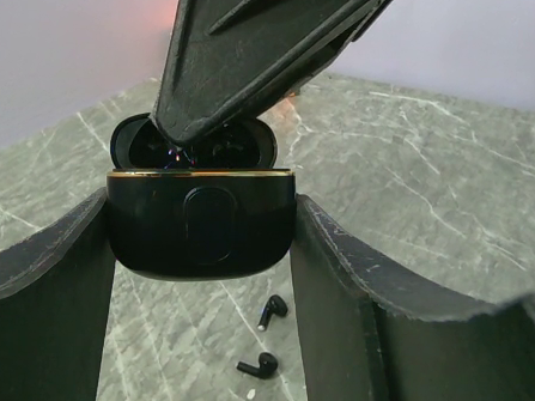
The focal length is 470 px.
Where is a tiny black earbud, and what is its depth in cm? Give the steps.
Position in the image: (267, 366)
Edge pixels: (246, 373), (276, 361)
Apparent span = sqrt((276 - 246)^2 + (373 - 361)^2) = 32 px
Actual span ≈ 2.4 cm
Depth = focal length * actual span / apparent span = 470 * 2.4 / 32 = 35.2 cm
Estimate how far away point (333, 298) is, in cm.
8.8
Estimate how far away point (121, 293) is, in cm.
43.3
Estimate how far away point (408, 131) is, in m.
0.604
